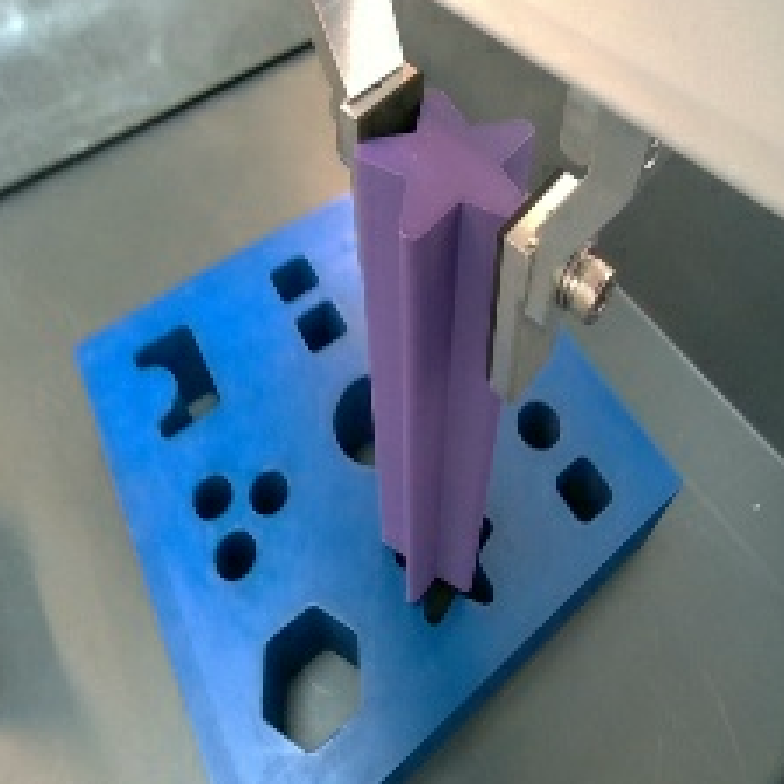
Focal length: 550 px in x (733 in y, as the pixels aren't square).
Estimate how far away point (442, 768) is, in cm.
25.3
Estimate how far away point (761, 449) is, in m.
0.330
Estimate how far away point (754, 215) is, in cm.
30.0
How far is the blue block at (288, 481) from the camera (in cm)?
25.3
